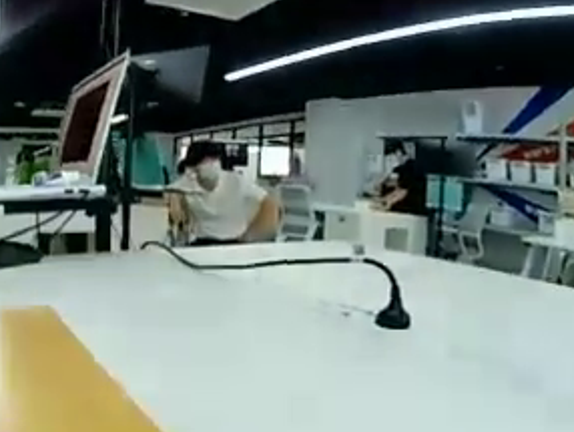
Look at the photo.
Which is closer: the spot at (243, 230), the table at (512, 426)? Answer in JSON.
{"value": "table at (512, 426)"}
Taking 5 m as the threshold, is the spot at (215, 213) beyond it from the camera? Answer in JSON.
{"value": false}
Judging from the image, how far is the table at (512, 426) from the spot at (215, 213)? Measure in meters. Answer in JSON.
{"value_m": 2.26}
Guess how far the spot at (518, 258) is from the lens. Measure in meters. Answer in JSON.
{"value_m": 4.38}
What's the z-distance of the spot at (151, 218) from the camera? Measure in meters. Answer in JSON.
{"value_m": 2.13}
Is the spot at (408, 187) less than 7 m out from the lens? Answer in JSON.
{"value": true}
